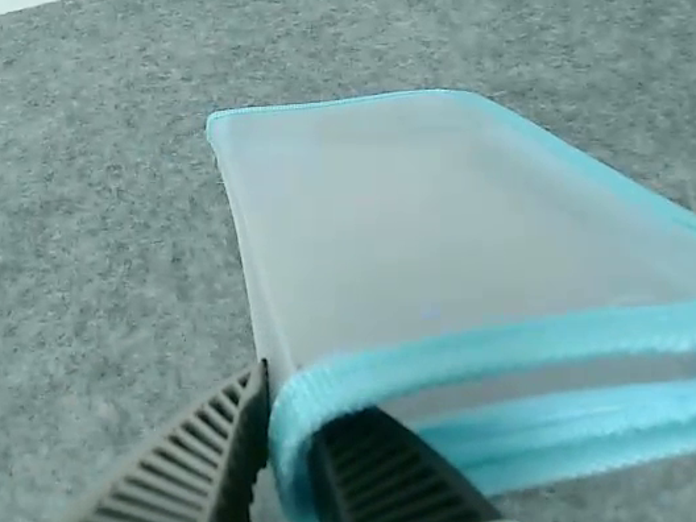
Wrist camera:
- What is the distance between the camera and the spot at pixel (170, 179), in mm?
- It's 282 millimetres away.
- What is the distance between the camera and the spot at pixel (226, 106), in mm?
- It's 313 millimetres away.
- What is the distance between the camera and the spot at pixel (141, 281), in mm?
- It's 249 millimetres away.
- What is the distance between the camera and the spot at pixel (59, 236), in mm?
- It's 264 millimetres away.
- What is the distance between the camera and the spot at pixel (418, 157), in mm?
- It's 255 millimetres away.
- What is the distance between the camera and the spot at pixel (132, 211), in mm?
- It's 272 millimetres away.
